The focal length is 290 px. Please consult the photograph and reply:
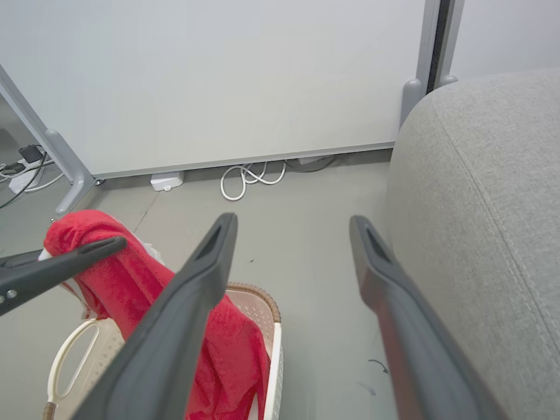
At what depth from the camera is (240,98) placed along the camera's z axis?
0.690 m

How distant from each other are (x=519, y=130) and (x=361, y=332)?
38.9 cm

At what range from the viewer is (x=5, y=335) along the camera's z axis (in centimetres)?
63.2

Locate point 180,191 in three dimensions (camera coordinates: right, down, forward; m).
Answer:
(-0.305, -0.059, 0.891)

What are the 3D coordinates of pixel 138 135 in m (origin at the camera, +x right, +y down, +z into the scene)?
(-0.383, -0.204, 0.787)

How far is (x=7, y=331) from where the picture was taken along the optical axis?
640 millimetres

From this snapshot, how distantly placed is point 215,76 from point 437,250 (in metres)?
0.601

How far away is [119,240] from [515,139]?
1.146 feet

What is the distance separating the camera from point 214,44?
1.994 ft

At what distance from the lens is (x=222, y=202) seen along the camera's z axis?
0.818 m

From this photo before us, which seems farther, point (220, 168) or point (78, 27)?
point (220, 168)

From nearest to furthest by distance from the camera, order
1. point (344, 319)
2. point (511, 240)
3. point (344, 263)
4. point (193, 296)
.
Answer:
point (193, 296) < point (511, 240) < point (344, 319) < point (344, 263)

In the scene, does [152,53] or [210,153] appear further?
[210,153]

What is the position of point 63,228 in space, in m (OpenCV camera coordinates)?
(-0.143, 0.013, 0.192)

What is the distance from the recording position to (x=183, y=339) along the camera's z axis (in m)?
0.067

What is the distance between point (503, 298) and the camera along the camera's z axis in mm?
185

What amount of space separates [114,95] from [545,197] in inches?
33.01

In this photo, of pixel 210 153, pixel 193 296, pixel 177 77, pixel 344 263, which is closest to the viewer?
pixel 193 296

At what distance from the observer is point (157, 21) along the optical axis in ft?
1.917

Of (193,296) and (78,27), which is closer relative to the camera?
(193,296)

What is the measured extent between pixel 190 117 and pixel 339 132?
0.386 meters

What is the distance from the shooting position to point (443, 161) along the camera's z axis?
0.962ft

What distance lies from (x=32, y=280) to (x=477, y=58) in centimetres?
79.4
